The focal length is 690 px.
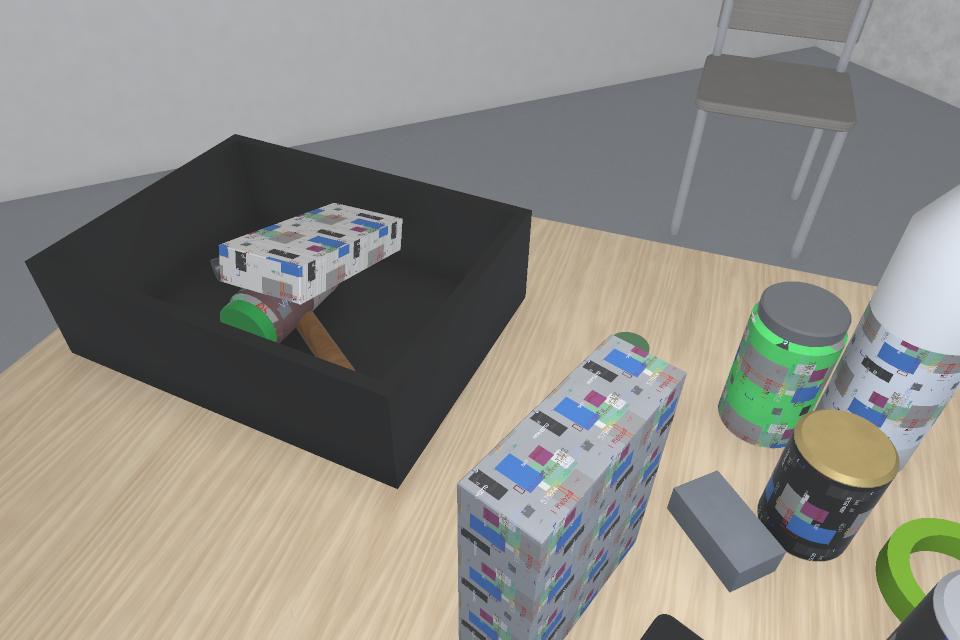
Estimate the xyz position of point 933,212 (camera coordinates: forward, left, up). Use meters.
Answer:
(0.502, -0.331, 0.079)

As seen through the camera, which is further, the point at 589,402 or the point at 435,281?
the point at 435,281

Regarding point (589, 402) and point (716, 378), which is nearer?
point (589, 402)

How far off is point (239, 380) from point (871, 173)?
2.69 m

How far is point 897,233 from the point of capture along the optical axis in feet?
7.56

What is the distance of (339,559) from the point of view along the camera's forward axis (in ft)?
1.83

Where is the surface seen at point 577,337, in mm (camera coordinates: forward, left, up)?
(763, -108, -19)

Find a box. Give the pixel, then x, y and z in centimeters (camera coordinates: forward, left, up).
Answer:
[309, 252], at (63.9, 15.8, 6.3)

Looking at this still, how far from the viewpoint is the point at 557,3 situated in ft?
9.30

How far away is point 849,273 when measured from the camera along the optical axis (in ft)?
6.99

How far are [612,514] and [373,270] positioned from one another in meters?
0.49

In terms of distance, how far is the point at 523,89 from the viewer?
3.01 metres

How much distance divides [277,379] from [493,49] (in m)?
2.54

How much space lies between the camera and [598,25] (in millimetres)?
2984

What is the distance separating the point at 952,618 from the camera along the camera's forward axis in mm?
415

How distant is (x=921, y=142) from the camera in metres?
2.81

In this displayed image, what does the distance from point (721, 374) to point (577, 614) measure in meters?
0.32

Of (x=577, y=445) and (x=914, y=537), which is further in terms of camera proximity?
(x=914, y=537)
